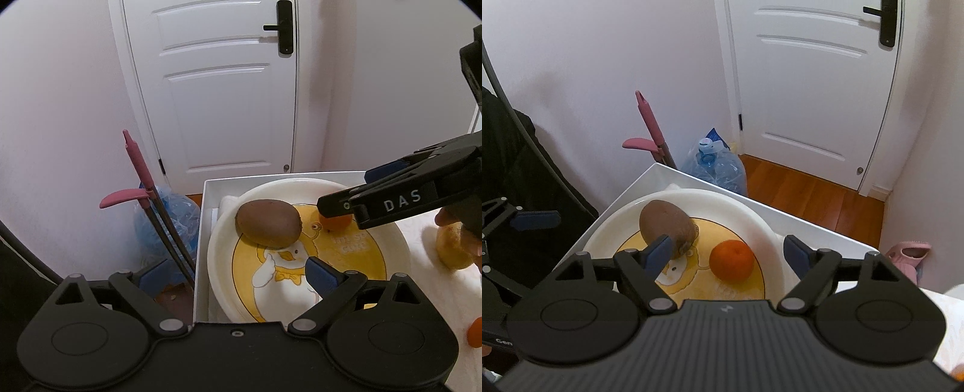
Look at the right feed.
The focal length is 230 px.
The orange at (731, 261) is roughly four centimetres across.
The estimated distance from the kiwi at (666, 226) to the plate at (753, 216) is eight centimetres.
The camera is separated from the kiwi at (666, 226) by twenty centimetres.
